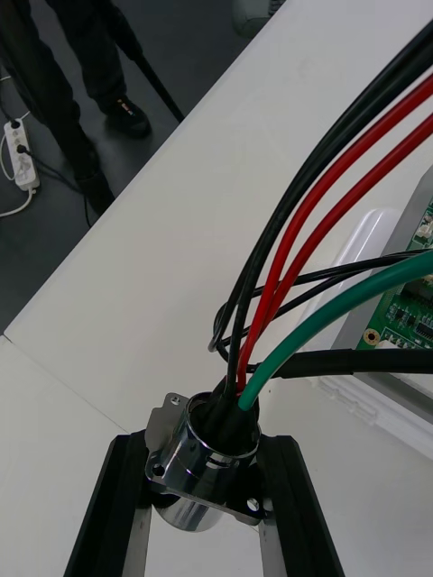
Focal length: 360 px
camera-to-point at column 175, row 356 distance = 13.9 inches
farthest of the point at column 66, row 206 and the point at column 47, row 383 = the point at column 66, row 206
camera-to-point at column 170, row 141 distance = 17.4 inches
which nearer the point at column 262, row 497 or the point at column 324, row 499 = the point at column 262, row 497
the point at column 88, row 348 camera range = 14.2 inches
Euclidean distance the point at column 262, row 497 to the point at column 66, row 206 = 48.9 inches
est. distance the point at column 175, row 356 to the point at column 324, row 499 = 7.2 inches
